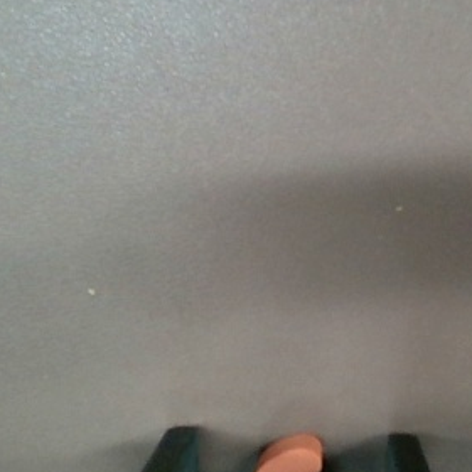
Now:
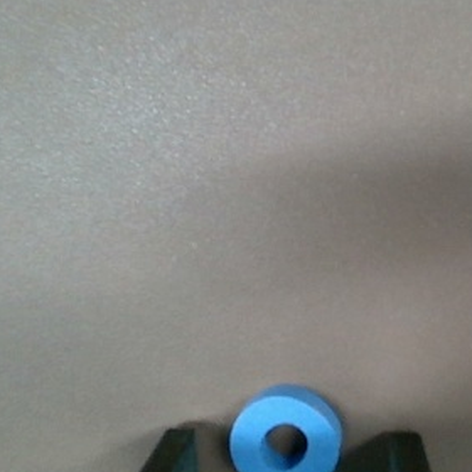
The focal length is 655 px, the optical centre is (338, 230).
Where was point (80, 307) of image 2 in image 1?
out of view
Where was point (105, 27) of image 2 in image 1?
out of view
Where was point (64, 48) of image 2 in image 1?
out of view
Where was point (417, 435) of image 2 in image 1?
on the gripper
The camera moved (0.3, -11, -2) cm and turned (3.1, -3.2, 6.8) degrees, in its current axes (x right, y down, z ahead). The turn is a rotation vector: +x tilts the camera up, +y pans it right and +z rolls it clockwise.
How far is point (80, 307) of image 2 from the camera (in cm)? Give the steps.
Same point in image 1: out of view, so can't triangulate
Depth by eye ~ 15.7 cm
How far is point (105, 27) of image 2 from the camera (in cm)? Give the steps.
Same point in image 1: out of view, so can't triangulate
Depth by eye ~ 14.9 cm
